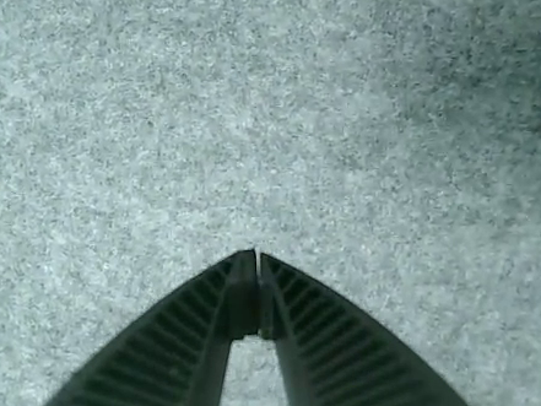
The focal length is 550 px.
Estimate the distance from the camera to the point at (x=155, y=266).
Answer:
24.1 cm
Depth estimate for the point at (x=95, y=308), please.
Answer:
25.1 cm
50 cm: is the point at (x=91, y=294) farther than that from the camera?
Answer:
no
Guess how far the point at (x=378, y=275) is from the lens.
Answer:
22.3 cm
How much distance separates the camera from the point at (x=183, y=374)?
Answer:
9.1 cm
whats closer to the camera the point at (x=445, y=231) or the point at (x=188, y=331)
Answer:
the point at (x=188, y=331)
